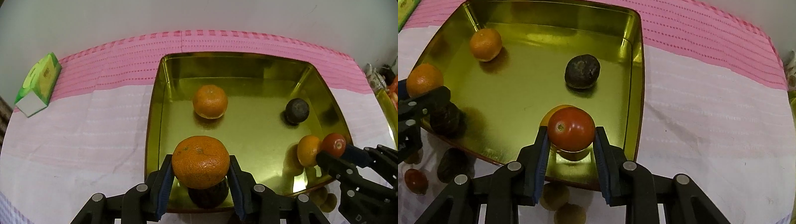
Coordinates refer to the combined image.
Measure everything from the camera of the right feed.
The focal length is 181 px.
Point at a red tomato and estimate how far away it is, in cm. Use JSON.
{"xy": [571, 129], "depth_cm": 10.2}
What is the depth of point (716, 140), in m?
0.148
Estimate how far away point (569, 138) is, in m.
0.101
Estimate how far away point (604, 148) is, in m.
0.093
